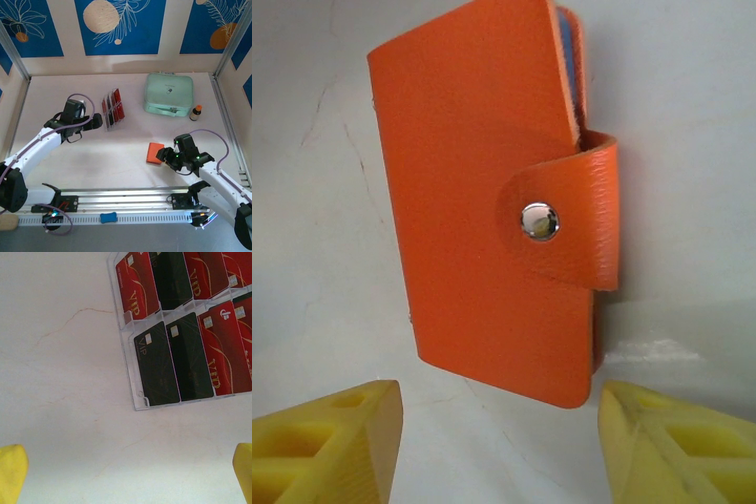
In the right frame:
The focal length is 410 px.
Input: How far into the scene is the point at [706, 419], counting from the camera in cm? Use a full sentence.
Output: Relative to the camera, the point at [706, 419] sits at a depth of 7.2 cm.
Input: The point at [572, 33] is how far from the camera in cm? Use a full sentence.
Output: In camera coordinates, the point at [572, 33] has a depth of 8.5 cm.
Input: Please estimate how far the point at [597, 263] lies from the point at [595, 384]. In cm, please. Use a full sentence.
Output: The distance of the point at [597, 263] from the point at [595, 384] is about 5.0 cm.
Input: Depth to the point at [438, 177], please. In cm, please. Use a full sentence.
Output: Measured from the camera, the point at [438, 177] is 11.2 cm away.
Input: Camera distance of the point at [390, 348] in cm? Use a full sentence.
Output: The depth of the point at [390, 348] is 18.7 cm.
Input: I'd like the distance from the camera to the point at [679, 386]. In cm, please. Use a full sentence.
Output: The distance between the lens and the point at [679, 386] is 10.9 cm.
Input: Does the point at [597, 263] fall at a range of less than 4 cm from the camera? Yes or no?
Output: no
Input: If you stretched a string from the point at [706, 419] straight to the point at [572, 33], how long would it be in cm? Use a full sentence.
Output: The estimated distance from the point at [572, 33] to the point at [706, 419] is 7.9 cm.
